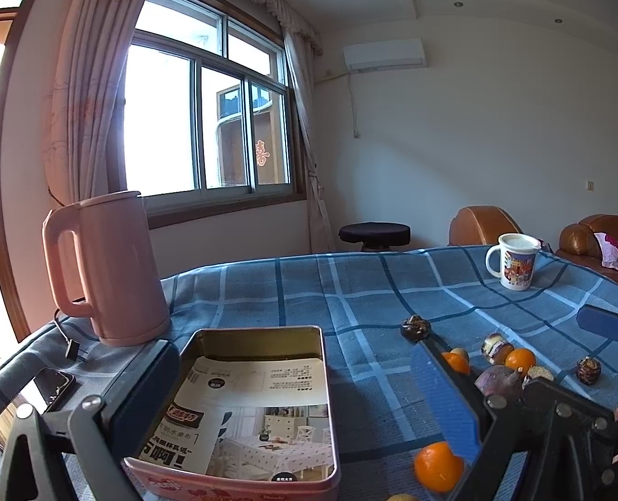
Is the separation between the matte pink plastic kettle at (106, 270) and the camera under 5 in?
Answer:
Nope.
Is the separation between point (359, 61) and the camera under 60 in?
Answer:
Nope.
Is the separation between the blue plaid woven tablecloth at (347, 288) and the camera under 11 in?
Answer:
Nope.
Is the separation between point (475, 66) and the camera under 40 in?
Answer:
Nope.
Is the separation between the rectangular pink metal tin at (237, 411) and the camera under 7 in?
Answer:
Nope.
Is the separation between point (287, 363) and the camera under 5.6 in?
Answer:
Nope.
